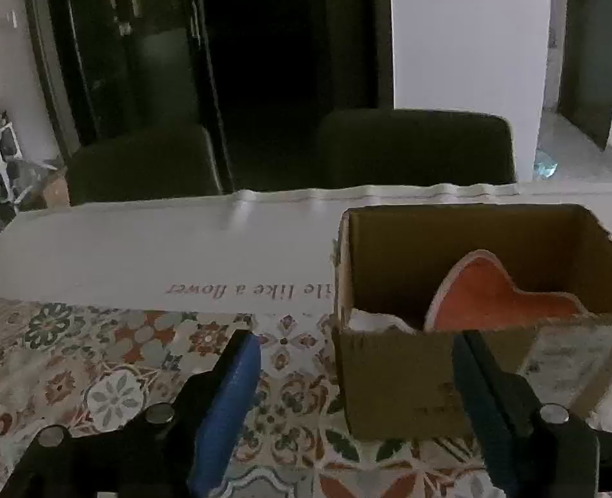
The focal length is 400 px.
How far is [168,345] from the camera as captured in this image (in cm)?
44.8

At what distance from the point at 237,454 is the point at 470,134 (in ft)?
2.041

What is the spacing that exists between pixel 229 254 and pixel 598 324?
48.2 centimetres

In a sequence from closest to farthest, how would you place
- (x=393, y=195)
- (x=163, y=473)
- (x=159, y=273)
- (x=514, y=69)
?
(x=163, y=473)
(x=159, y=273)
(x=393, y=195)
(x=514, y=69)

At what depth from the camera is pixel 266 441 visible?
0.338 meters

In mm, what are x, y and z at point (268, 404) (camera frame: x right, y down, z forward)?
(-40, 153, 371)

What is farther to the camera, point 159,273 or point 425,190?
point 425,190

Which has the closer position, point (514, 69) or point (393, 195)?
point (393, 195)

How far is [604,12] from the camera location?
78.66 inches

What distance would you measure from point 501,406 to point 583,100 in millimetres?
3639

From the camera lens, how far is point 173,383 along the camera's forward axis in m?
0.401

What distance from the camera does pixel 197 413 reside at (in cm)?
8.6

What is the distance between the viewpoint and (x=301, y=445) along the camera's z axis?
330mm

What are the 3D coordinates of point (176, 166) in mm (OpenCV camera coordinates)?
(-263, -161, 758)

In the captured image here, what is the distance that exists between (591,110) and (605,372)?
10.827 feet

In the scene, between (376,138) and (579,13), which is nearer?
(376,138)

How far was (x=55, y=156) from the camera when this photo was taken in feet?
5.504

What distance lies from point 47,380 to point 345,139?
0.616 meters

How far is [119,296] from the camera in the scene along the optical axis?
531 mm

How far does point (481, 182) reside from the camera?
0.660 m

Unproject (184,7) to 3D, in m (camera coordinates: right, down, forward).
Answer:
(-0.517, -0.953, 1.333)

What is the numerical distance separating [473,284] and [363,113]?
452mm

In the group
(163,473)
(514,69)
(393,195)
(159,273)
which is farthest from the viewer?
(514,69)
